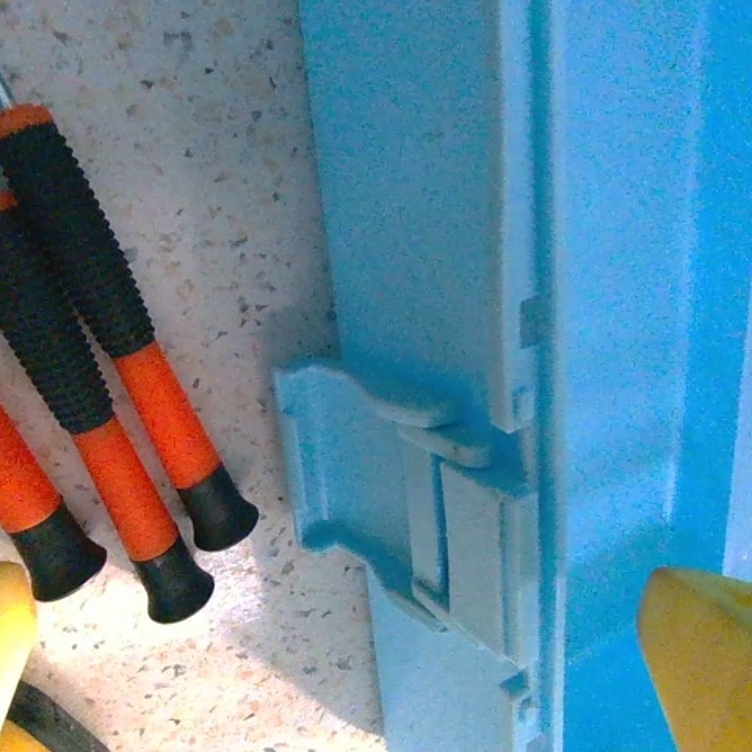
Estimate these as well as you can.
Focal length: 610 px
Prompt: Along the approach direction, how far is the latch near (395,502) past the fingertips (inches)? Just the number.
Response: 1.1

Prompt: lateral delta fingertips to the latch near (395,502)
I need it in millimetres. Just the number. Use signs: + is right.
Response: 12

